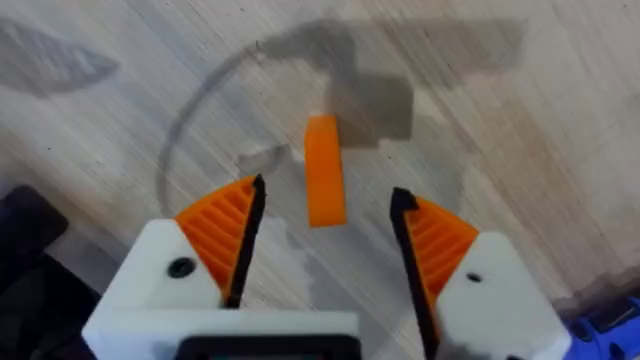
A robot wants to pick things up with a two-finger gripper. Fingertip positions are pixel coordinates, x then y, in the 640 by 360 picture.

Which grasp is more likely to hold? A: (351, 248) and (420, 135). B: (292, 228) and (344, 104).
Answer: B

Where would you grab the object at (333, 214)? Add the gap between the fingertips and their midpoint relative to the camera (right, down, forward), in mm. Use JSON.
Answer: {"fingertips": [[289, 173], [361, 166]], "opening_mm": 41, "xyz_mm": [0, -3, 208]}

